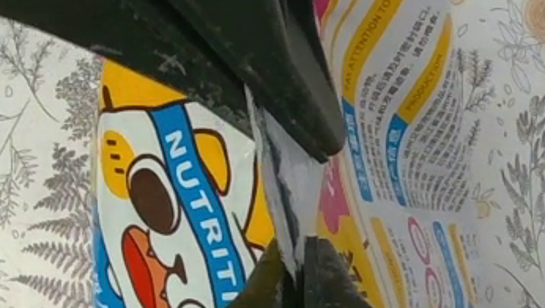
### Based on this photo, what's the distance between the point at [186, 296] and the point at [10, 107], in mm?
255

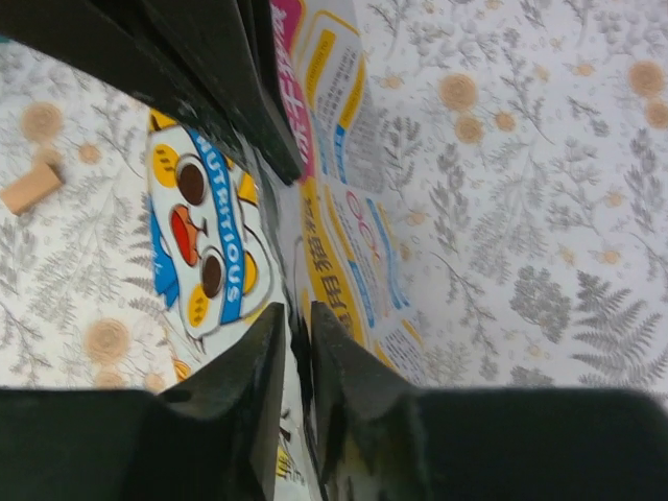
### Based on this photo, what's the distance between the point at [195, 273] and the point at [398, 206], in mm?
247

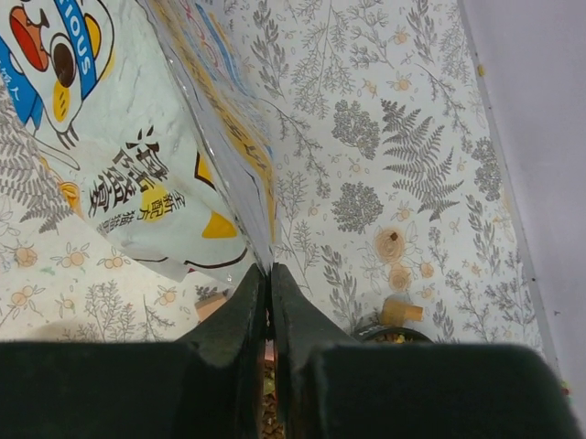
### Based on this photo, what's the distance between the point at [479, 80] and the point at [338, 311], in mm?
350

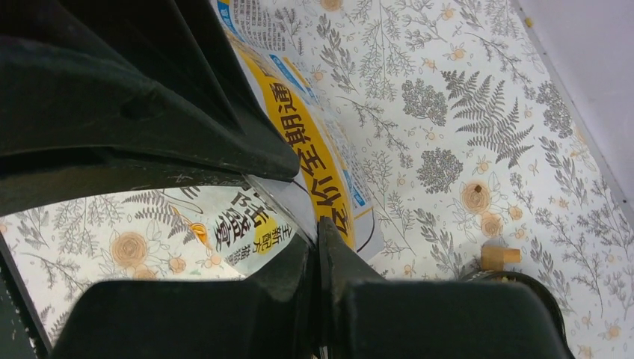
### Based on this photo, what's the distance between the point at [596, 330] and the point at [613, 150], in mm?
239

